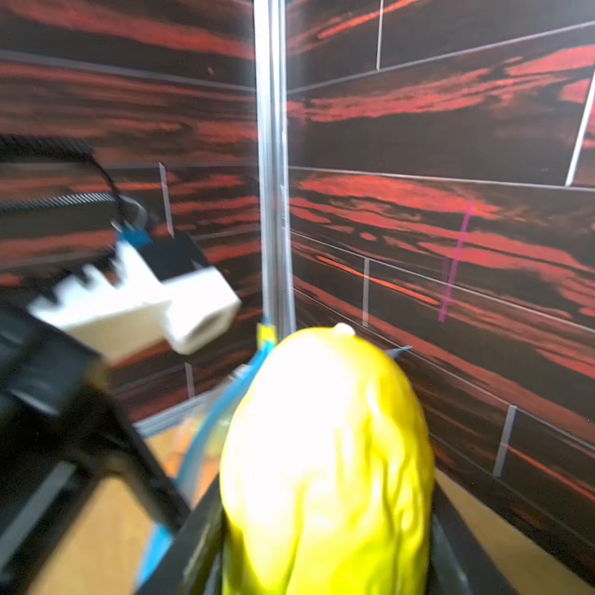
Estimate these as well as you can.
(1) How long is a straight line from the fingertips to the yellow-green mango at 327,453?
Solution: 0.033 meters.
